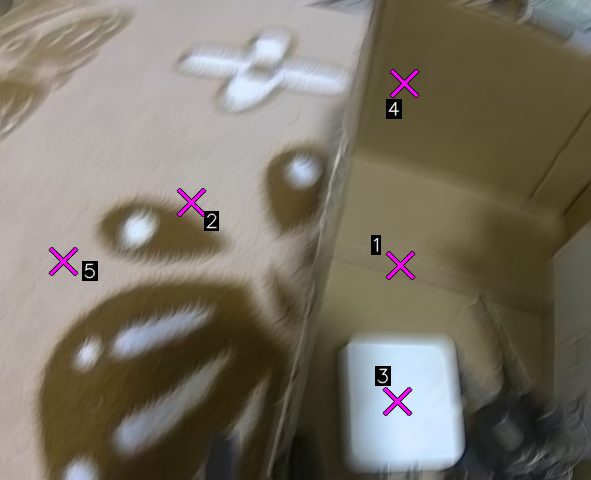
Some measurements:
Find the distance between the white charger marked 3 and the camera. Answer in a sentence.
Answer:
In this image, the depth of the white charger marked 3 is roughly 171 mm.
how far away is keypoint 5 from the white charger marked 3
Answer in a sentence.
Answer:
The vector from the white charger marked 3 to keypoint 5 has a length of 163 mm.
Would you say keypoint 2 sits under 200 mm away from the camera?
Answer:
no
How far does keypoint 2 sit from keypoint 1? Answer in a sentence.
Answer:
Going straight from keypoint 1 to keypoint 2 covers 106 mm.
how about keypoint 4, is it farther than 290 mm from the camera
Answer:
no
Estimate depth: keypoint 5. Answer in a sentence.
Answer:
Keypoint 5 appears at a camera distance of 217 mm.
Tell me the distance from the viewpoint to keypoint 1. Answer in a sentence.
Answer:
The camera is separated from keypoint 1 by 229 mm.
